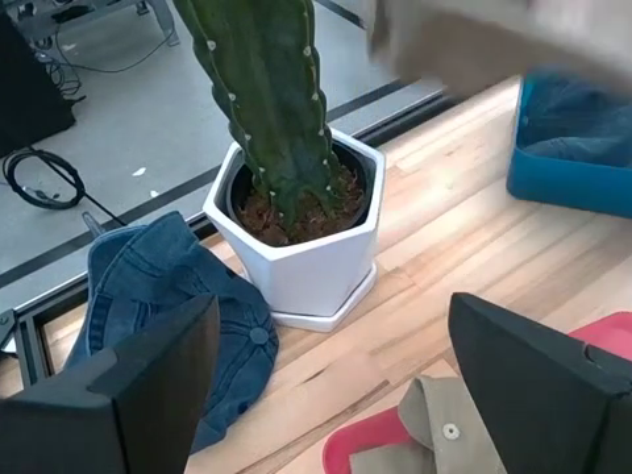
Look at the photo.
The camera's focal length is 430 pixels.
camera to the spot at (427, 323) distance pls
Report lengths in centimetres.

About 40.1cm.

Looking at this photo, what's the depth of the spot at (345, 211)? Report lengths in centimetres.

About 33.0cm.

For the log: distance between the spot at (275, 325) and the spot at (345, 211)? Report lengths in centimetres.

About 14.7cm.

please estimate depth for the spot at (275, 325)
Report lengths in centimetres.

About 41.2cm.

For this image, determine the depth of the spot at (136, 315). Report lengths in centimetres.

About 39.6cm.

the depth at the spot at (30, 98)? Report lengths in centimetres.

About 196.0cm.

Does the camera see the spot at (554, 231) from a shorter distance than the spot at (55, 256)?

Yes.

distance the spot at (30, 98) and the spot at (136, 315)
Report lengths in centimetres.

About 209.6cm.

